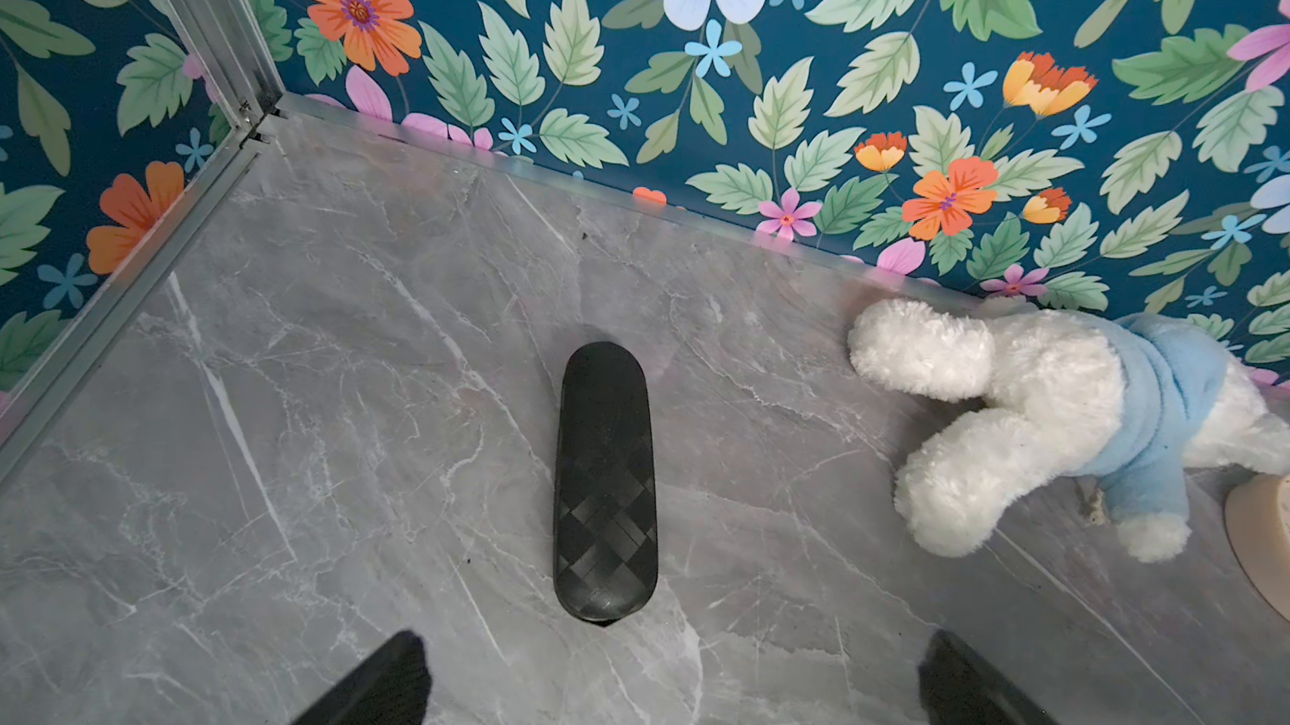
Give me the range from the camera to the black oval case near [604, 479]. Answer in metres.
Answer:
0.303 metres.
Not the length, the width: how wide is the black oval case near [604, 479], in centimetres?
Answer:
6.0 centimetres.
